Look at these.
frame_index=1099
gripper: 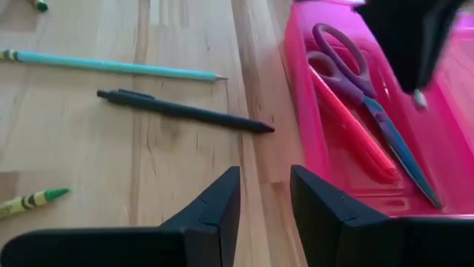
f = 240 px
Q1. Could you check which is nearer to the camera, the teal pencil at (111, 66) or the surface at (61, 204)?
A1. The surface at (61, 204).

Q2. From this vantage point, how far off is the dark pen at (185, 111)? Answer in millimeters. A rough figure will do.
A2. Roughly 195mm.

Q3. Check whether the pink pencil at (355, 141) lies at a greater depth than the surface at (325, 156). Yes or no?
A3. Yes.

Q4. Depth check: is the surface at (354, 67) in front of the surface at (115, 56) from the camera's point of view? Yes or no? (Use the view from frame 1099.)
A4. No.

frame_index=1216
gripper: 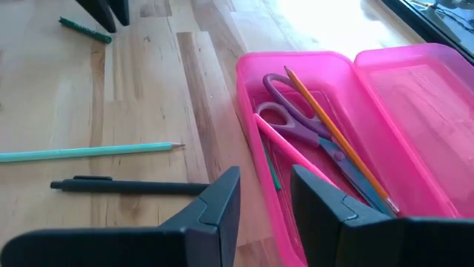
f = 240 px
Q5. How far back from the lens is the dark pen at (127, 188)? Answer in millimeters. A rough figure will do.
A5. Roughly 193mm.

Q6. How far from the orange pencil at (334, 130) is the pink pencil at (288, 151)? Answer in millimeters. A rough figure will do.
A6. Roughly 59mm.

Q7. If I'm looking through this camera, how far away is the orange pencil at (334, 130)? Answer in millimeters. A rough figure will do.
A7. Roughly 246mm.

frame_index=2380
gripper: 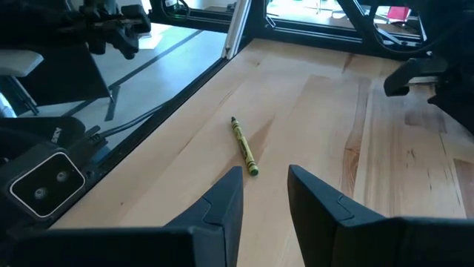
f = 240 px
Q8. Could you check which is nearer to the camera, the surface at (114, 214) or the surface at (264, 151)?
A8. The surface at (114, 214).

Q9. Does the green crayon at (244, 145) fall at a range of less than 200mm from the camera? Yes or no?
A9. No.

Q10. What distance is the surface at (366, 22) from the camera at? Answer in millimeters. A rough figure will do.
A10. Roughly 395mm.

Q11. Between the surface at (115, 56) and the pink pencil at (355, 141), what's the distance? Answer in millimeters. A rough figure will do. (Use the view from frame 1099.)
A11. Roughly 225mm.

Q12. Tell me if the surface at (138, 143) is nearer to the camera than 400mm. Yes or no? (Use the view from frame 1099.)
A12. Yes.

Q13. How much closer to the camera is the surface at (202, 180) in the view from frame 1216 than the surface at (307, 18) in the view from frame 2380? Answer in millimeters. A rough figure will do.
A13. 279mm.

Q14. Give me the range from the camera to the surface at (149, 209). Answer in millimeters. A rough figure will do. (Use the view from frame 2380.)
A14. Roughly 210mm.

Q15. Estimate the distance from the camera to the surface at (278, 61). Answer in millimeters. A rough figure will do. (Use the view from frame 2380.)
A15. Roughly 413mm.

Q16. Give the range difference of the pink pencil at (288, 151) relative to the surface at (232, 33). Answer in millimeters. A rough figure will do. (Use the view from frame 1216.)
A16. Roughly -117mm.

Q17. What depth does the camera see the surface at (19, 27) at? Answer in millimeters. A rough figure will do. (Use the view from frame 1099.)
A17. Roughly 206mm.

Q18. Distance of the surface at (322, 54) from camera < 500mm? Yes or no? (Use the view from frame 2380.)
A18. Yes.

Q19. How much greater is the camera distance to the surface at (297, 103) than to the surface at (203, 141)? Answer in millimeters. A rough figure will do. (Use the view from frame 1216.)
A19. Roughly 39mm.

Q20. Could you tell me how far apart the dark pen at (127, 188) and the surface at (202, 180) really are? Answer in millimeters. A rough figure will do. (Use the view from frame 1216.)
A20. Roughly 61mm.

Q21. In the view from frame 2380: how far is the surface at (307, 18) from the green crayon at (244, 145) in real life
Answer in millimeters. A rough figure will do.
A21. Roughly 365mm.

